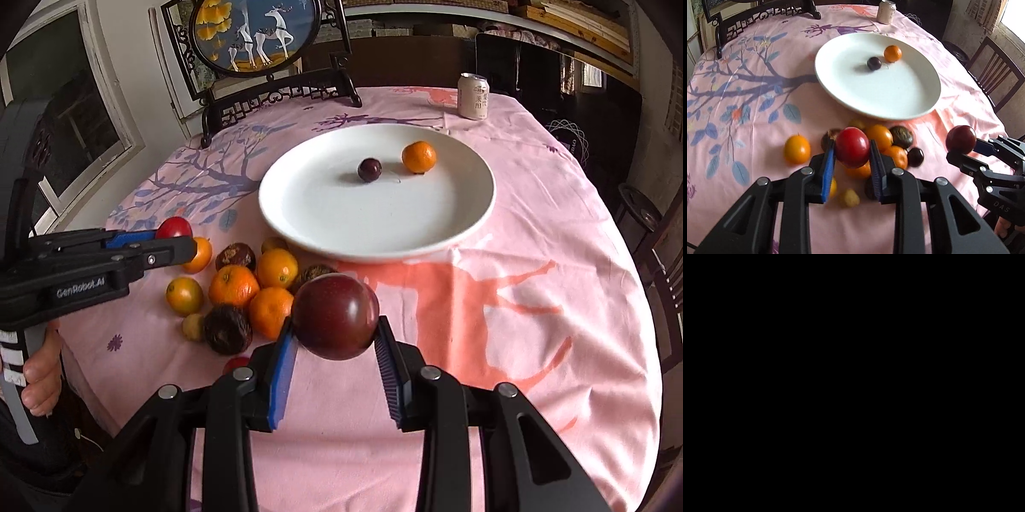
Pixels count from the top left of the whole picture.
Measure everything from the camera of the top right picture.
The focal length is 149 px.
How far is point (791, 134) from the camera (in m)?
0.20
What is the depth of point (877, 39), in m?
0.34
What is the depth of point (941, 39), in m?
1.29
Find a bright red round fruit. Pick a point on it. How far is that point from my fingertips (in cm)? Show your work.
Where the fingertips would meet: pixel (851, 144), depth ≈ 13.1 cm
Bright red round fruit: pixel (853, 146), depth ≈ 10.3 cm
Forward = object depth − fingertip depth = 10.3 − 13.1 = -2.8 cm
Right of the fingertips ≈ 0.2 cm
Down from the fingertips ≈ -0.5 cm
Straight-line distance = √(forward² + right² + down²) = √((-2.8)² + 0.2² + (-0.5)²) = 2.9 cm
